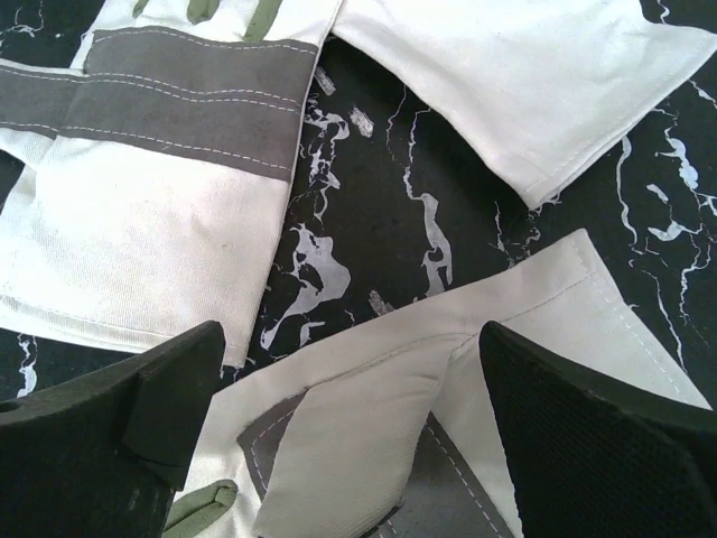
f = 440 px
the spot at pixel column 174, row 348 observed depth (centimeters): 11.2
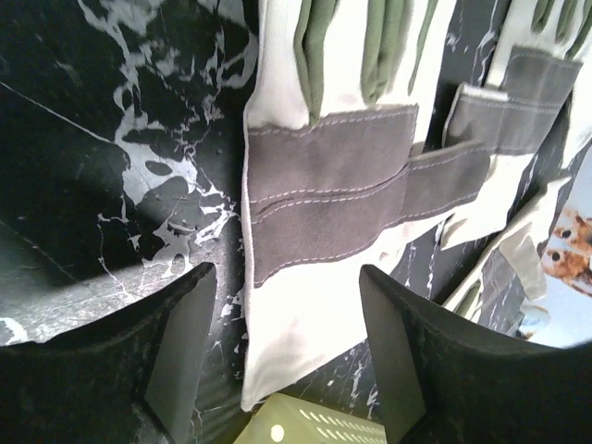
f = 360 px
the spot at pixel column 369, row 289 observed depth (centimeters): 13.1
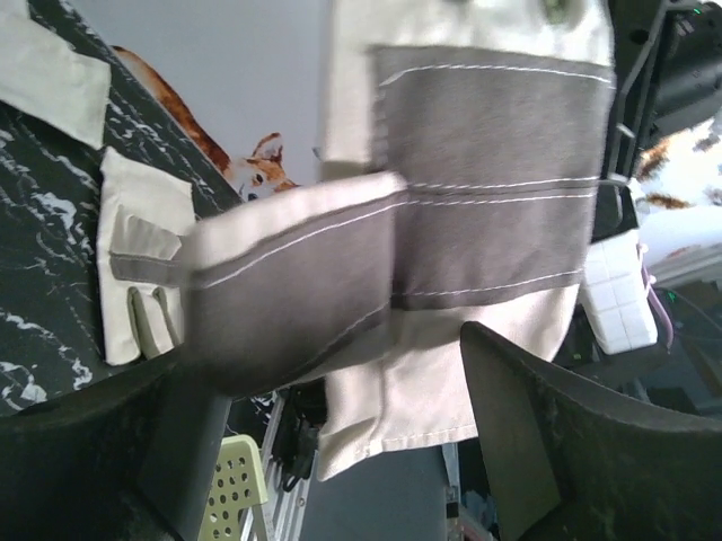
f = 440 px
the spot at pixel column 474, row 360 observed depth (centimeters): 13.3
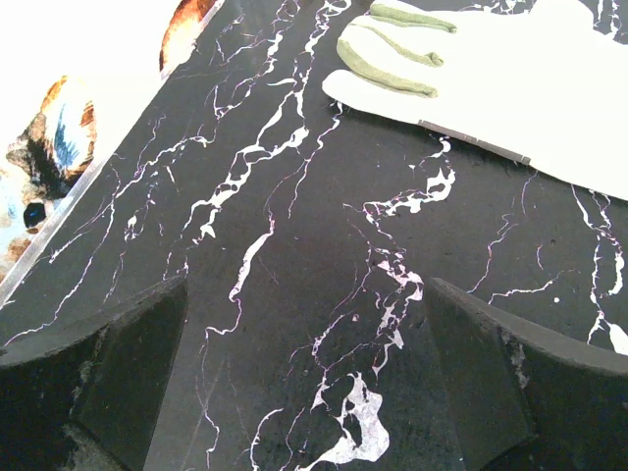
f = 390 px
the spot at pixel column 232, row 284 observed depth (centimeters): 23.1
